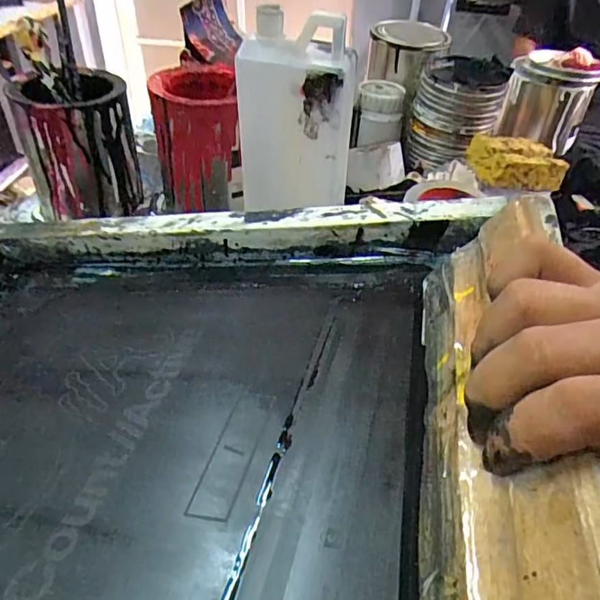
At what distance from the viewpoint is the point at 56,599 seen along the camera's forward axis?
232 millimetres

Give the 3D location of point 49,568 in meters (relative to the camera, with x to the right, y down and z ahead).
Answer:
(-0.114, 0.122, 0.246)

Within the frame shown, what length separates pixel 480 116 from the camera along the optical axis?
60.4cm

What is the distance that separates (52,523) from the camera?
0.265 metres

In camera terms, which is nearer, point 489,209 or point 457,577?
point 457,577

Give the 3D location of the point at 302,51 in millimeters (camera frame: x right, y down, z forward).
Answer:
(2, -204, 423)

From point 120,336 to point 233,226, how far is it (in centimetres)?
11.7

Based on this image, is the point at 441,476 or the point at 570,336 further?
the point at 441,476

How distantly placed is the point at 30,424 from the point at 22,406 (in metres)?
0.021

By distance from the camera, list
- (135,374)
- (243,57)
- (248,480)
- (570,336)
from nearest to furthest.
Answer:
(570,336) < (248,480) < (135,374) < (243,57)

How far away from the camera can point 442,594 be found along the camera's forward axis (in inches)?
6.74

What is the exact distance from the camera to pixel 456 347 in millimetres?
245

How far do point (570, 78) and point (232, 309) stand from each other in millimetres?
537

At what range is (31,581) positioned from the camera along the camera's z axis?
0.243 m

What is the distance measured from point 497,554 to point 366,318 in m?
0.185

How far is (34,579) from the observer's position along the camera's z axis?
0.796 ft

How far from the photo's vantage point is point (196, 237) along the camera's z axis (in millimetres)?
419

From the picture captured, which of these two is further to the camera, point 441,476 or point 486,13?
point 486,13

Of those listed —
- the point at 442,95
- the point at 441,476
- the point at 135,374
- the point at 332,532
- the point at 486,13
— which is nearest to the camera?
the point at 441,476

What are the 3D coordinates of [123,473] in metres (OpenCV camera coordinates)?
(-0.092, 0.091, 0.280)

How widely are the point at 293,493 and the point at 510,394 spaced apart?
0.125 meters

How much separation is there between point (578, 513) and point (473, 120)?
0.555 metres

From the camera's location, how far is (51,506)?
0.273 m
